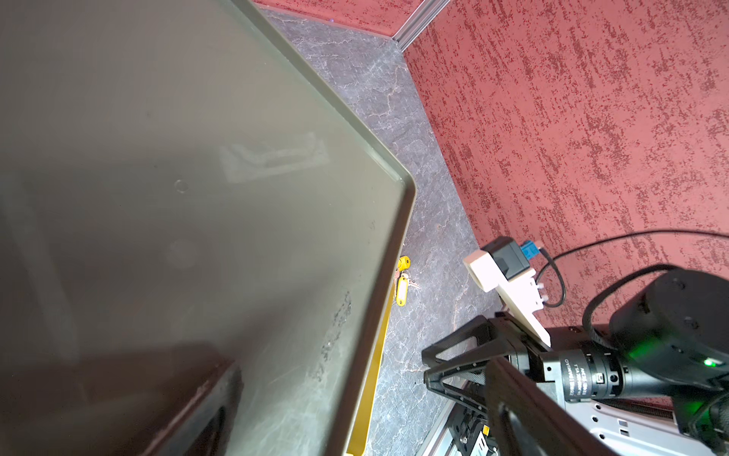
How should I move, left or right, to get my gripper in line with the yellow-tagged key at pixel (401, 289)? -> Aligning the TCP with the yellow-tagged key at pixel (401, 289) requires a shift to the right.
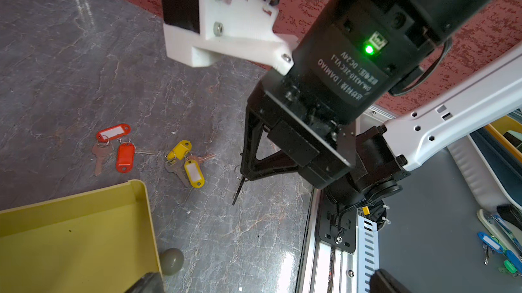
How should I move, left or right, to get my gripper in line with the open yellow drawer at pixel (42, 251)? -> Aligning the TCP with the open yellow drawer at pixel (42, 251) requires a shift to the left.
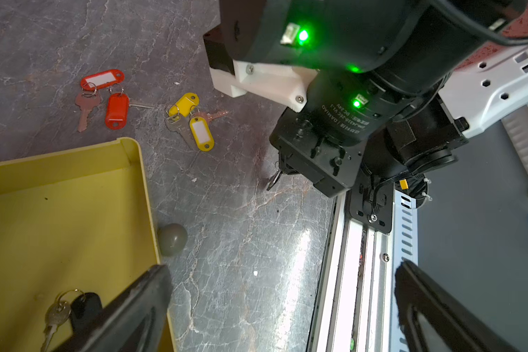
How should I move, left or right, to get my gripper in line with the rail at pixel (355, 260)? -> Aligning the TCP with the rail at pixel (355, 260) requires a shift to the right.
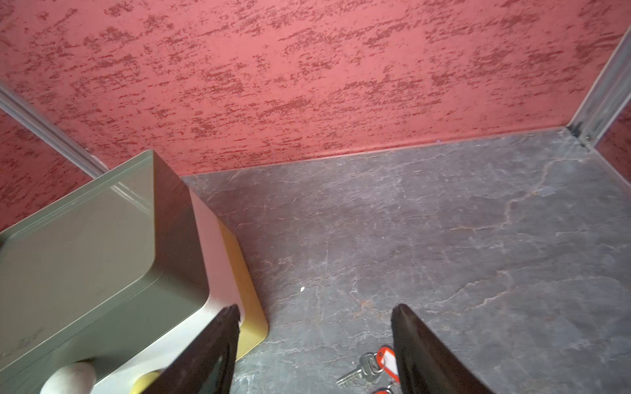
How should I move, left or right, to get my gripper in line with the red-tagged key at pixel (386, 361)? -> Aligning the TCP with the red-tagged key at pixel (386, 361) requires a shift to the right.
